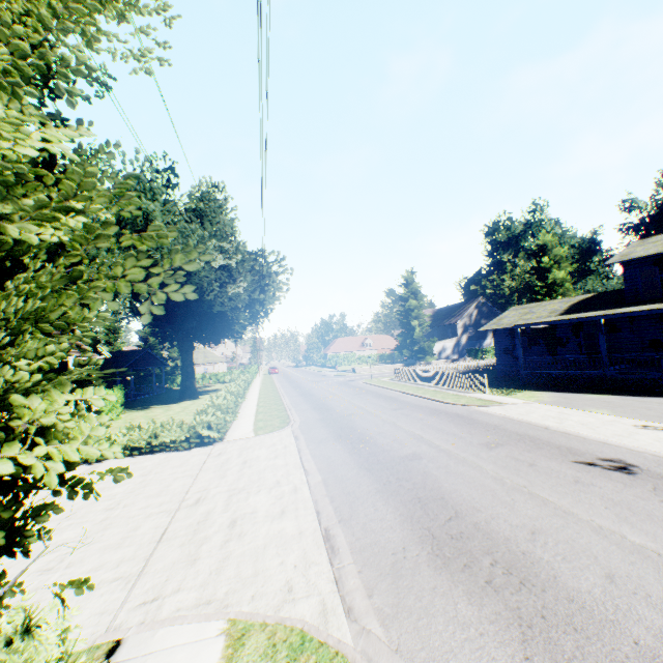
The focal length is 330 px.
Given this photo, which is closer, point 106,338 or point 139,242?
point 139,242

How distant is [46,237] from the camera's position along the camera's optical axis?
1902 millimetres

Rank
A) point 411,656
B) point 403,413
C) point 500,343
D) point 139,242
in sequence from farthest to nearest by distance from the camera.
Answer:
point 500,343 → point 403,413 → point 411,656 → point 139,242

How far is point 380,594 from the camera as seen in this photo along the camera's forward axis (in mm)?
4707

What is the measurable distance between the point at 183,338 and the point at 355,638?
33150 millimetres

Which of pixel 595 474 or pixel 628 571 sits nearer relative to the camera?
pixel 628 571

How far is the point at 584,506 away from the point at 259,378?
2090 inches

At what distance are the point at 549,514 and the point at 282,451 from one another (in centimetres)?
838

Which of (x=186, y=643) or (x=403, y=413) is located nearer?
(x=186, y=643)

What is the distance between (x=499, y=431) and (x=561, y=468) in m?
3.94

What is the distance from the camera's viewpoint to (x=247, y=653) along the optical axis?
12.6 ft

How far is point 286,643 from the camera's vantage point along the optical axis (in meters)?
3.93

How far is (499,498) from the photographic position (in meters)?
7.22

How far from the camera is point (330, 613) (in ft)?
14.5

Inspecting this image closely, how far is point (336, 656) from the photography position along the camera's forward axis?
3713 millimetres

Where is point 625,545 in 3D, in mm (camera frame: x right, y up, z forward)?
(4717, -3436, 5324)

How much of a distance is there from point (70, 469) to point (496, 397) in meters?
20.9

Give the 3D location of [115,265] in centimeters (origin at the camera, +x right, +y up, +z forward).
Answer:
(-171, 52, 262)

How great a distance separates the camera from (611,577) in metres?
4.66

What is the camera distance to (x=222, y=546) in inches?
243

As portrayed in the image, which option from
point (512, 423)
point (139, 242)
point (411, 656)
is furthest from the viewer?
point (512, 423)

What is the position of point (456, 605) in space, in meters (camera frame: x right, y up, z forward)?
(1.65, -3.63, 4.39)

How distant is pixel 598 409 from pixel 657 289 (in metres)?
13.1
